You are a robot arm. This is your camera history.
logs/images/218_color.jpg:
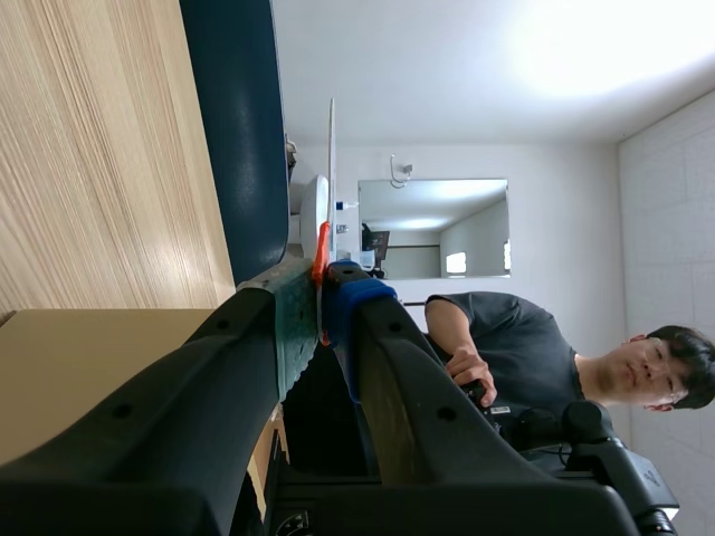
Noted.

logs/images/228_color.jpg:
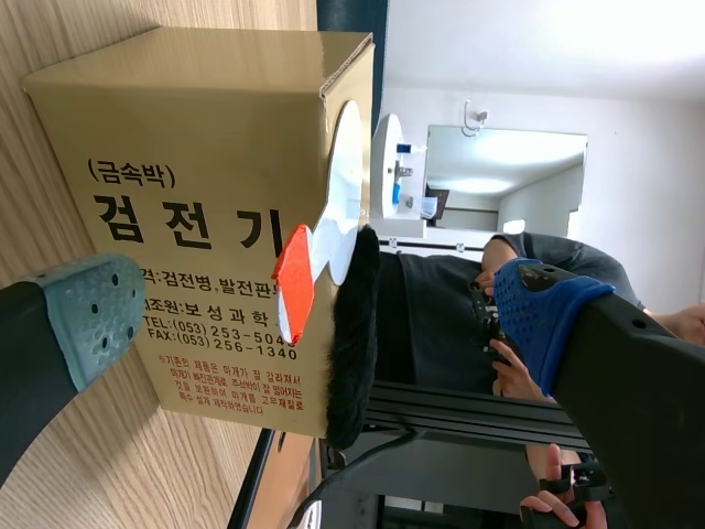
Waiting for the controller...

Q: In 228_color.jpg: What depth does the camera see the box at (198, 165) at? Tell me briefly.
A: Close to 14.4 cm.
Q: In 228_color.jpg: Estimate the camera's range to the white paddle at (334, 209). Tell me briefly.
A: Somewhere near 14.8 cm.
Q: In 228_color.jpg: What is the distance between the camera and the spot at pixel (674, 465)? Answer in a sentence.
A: The camera is 6.4 cm from the spot at pixel (674, 465).
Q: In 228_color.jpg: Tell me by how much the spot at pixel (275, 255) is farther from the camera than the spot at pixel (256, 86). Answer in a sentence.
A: My estimate is 3.1 cm.
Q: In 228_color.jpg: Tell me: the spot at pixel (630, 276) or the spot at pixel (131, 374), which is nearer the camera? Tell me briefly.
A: Closer: the spot at pixel (131, 374)
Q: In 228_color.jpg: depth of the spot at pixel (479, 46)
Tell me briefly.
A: Estimated at 208.3 cm.
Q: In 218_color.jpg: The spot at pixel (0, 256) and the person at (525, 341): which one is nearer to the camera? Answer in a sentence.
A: Pretty sure it's the spot at pixel (0, 256).
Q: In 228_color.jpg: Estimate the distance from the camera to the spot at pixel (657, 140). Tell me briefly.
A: Estimated at 241.9 cm.
